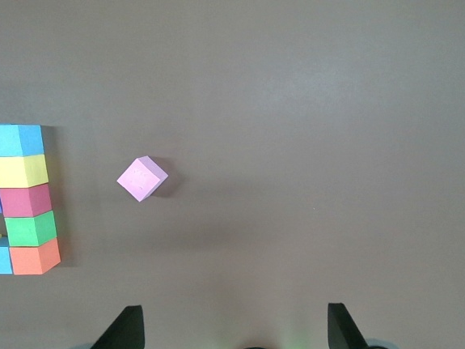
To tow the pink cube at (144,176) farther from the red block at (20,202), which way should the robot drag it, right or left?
right
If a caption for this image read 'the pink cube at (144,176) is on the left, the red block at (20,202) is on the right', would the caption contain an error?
yes
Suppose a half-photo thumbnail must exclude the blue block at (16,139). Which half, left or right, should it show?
right
